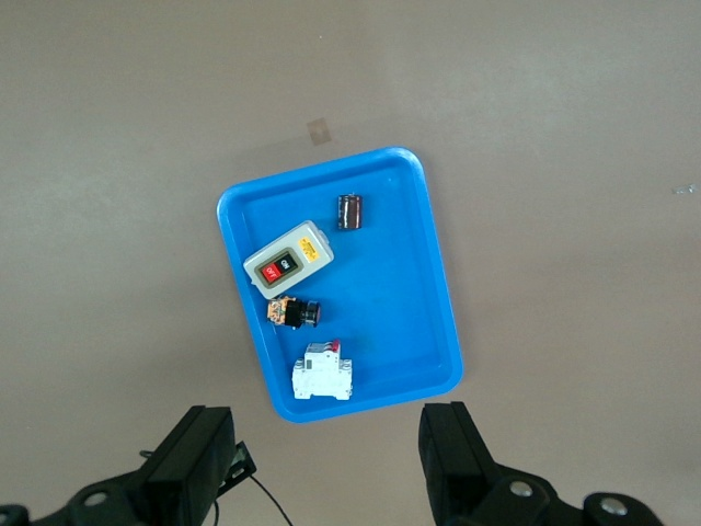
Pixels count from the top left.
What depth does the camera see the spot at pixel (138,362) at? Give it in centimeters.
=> 60cm.
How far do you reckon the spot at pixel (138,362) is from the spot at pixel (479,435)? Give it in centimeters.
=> 58cm.
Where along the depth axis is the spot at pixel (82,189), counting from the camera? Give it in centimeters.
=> 56cm.
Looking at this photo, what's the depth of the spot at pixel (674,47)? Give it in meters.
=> 0.51m.
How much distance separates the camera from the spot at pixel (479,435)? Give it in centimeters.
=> 15cm.
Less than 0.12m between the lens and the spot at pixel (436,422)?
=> Nope.
